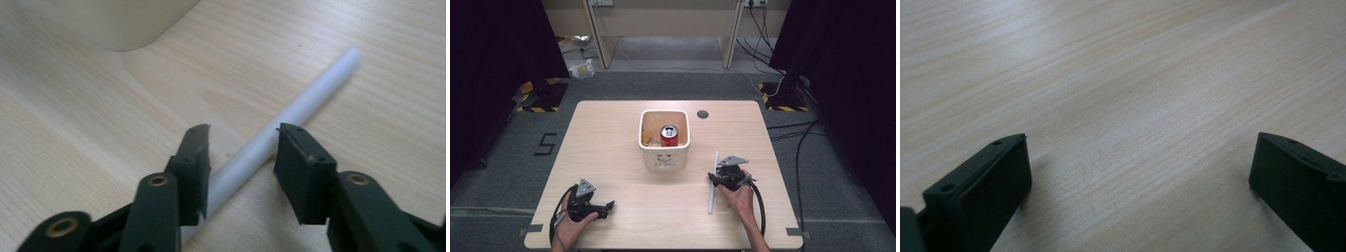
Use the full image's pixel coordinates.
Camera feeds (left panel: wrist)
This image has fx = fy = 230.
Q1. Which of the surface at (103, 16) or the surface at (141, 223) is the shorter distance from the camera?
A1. surface at (141, 223)

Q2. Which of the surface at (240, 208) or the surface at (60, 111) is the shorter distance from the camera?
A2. surface at (240, 208)

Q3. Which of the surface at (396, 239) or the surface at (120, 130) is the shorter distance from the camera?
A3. surface at (396, 239)

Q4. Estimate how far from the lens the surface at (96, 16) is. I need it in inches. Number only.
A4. 5.0

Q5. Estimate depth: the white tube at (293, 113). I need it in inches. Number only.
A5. 4.7

